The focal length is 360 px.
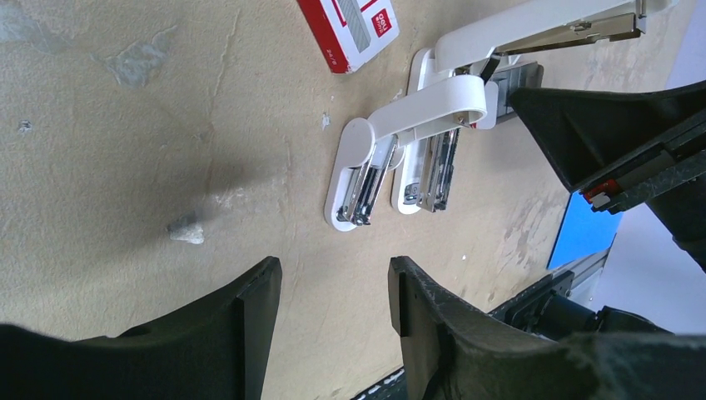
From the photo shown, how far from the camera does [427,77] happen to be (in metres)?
0.209

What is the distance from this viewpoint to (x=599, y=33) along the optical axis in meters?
0.149

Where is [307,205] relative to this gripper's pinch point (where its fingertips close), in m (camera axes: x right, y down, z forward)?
(-0.020, -0.024, 0.051)

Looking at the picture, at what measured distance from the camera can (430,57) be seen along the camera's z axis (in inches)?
8.19

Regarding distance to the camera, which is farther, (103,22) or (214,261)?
(214,261)

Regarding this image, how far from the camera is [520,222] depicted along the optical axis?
399 millimetres

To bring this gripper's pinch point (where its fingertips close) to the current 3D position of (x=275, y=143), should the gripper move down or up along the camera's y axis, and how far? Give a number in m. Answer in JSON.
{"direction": "up", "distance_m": 0.054}

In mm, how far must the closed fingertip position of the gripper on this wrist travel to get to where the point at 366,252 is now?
99

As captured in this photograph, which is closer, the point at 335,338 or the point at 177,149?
the point at 177,149

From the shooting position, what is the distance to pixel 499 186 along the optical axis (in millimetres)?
337

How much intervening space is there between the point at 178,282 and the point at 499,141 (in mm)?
267

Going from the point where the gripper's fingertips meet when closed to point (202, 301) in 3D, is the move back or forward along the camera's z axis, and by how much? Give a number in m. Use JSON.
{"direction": "back", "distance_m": 0.055}

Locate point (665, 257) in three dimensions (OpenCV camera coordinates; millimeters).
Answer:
(552, 98, 635)

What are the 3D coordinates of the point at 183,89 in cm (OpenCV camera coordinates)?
(-7.0, -4.5, 14.1)

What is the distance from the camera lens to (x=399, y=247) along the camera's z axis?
0.267m

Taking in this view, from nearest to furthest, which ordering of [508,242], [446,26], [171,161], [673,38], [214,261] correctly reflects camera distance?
[171,161]
[214,261]
[446,26]
[508,242]
[673,38]

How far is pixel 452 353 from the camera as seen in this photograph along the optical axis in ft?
0.213

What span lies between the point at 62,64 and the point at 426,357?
144mm

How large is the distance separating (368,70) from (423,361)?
155 millimetres

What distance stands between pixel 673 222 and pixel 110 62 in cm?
28.8

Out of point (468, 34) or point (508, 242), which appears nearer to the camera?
point (468, 34)

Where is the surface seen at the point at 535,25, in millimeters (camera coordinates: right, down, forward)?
(79, -79, 157)

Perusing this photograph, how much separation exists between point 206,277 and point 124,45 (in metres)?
0.105

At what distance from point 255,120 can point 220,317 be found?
0.105m

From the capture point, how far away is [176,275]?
16.4 centimetres

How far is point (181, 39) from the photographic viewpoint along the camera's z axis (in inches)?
5.33

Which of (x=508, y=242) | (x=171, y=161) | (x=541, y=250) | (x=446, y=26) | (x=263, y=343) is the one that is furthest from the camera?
(x=541, y=250)
